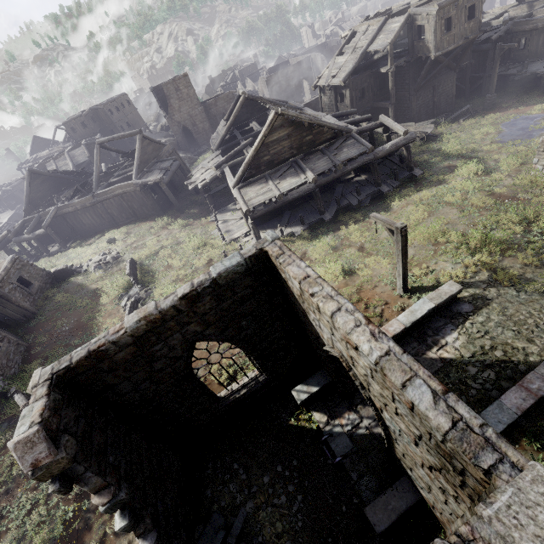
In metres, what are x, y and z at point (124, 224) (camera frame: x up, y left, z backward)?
(4.50, 14.05, -25.92)

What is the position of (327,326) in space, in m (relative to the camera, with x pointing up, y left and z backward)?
(-1.00, -1.02, -4.97)

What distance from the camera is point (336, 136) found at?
58.7 feet

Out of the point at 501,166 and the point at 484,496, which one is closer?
the point at 484,496

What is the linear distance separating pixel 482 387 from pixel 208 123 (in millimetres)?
48756

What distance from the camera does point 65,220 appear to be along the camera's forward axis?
26578 millimetres

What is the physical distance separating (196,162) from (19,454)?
39668mm

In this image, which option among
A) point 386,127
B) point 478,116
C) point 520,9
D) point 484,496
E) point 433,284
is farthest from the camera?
point 520,9

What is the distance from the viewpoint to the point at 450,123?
2480 centimetres

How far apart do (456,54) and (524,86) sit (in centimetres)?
852

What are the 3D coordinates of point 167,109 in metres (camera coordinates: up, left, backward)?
(27.55, 17.62, -46.03)

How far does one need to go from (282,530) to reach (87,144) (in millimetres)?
48765

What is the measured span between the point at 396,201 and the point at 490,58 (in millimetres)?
22274

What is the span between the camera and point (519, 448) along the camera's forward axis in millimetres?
6078

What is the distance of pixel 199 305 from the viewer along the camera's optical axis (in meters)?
6.30

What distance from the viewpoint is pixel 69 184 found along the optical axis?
108ft

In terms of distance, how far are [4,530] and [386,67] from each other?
34736 mm

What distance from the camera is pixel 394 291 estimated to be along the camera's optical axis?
11359 millimetres

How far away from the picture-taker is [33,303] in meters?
16.3

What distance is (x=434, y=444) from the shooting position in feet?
10.9

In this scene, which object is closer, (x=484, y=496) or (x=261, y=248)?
(x=484, y=496)

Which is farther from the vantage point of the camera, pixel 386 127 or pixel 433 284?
pixel 386 127

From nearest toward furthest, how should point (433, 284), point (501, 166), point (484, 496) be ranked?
point (484, 496) → point (433, 284) → point (501, 166)
